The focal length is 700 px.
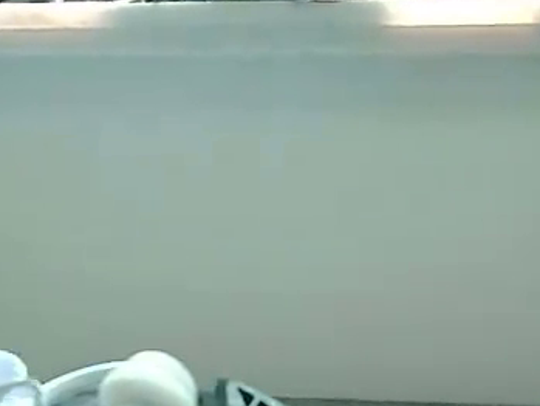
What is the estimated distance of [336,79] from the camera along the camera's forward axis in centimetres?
43.7

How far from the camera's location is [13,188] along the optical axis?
1.565 ft

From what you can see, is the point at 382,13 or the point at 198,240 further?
the point at 198,240

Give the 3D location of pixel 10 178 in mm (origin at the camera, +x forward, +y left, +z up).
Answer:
(475, 177, 16)

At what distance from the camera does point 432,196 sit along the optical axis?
0.454 m

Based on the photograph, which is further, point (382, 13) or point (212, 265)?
point (212, 265)

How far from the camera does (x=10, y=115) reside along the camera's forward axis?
464 millimetres

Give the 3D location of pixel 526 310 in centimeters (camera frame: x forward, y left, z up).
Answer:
(47.1, -17.3, -7.3)

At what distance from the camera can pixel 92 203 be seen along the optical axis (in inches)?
18.71

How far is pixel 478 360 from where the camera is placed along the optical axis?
483mm

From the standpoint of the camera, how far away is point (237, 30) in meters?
0.405

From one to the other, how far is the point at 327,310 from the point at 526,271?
134 millimetres

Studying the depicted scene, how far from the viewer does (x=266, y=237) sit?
0.471 metres

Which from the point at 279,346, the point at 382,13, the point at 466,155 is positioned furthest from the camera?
the point at 279,346

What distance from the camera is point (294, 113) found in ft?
1.463

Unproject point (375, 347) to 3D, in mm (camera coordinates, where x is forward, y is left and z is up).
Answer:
(486, -74, -102)

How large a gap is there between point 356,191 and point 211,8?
0.477ft

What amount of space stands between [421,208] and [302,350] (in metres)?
0.131

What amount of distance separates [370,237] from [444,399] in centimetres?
13.3

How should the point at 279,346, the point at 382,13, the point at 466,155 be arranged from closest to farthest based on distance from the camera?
the point at 382,13
the point at 466,155
the point at 279,346

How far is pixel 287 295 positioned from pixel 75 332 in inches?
6.23

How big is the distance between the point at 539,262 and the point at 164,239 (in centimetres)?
24.9
